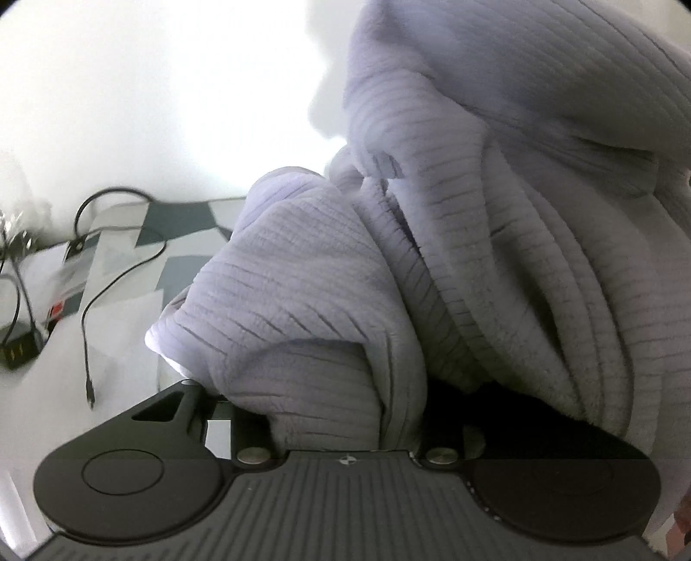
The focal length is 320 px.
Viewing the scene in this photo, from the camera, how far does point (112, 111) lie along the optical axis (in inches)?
10.18

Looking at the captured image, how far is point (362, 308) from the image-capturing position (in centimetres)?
7.2

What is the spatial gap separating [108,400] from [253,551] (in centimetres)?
22.8

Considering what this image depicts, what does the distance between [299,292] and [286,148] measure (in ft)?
1.101

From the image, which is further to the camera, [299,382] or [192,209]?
[192,209]

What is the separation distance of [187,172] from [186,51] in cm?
15.1

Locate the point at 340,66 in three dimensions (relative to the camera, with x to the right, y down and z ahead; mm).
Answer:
(-9, -248, 301)

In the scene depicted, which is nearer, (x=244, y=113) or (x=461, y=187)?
(x=461, y=187)

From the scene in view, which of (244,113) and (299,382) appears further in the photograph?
(244,113)

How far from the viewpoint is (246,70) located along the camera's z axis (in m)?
0.281

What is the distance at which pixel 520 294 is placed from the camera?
0.229ft

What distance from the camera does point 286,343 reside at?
0.234 ft

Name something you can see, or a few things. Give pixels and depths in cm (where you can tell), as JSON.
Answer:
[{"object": "small black charger", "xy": [17, 350]}, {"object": "thick grey ribbed fleece garment", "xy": [497, 242], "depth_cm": 7.0}]

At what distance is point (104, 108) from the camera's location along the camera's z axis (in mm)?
252

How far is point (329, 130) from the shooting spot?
353 millimetres

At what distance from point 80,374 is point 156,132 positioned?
10.74 inches

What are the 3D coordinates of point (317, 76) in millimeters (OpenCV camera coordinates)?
(-35, -236, 304)

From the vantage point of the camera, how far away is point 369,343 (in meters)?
0.071
